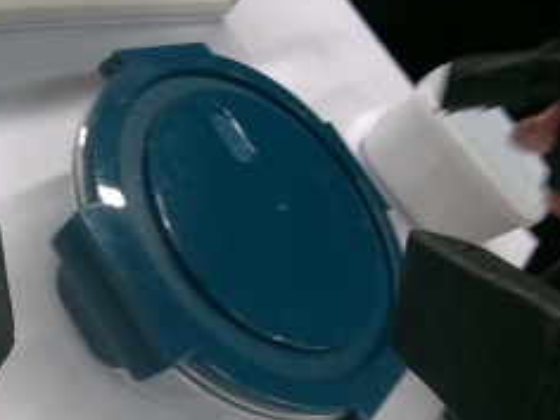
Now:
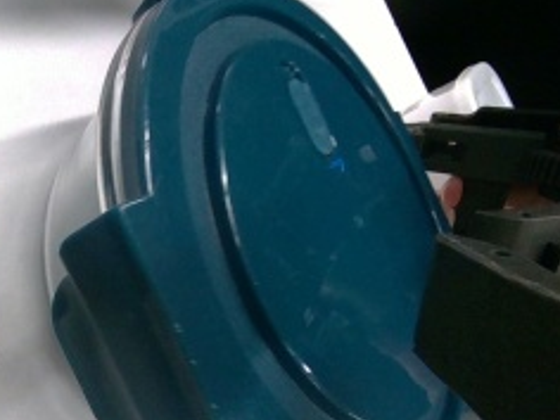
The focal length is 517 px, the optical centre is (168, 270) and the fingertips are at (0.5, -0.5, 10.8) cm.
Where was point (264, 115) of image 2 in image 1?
[189, 143]
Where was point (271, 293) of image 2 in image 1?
[199, 256]
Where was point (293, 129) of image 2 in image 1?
[215, 149]
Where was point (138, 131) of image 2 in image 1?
[90, 166]
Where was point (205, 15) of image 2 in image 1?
[139, 84]
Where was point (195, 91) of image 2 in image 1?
[134, 135]
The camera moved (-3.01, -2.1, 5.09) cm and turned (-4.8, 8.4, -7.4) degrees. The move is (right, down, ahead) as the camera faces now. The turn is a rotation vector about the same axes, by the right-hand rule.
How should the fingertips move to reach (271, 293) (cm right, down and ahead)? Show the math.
In image 1: (199, 256)
Lens distortion: small
With the camera's turn undone = (199, 256) rotated by (4.8, -8.4, 7.4) degrees = (128, 212)
Disparity in x = 128 - 271 = -143 px
Pixels from centre = 128 - 168 = -40 px
Depth = (focal length * move right - pixels from centre * move ahead) / disparity = (517 * (-3.01) - (-40) * 5.09) / (-143) = (-1556.17 - (-203.6)) / (-143) = -1352.57 / (-143) = 9.5 cm
Right of the camera = (x - centre x) * depth / focal length = (271 - 168) * 9.5 / 517 = 1.9 cm
Down from the camera = (y - centre y) * depth / focal length = (293 - 270) * 9.5 / 517 = 0.4 cm
Offset = (right, down, depth) - fingertips = (1.9, 0.4, 9.5) - (0.5, -0.5, 10.8) = (1.4, 0.9, -1.3) cm
Between the fingers? yes
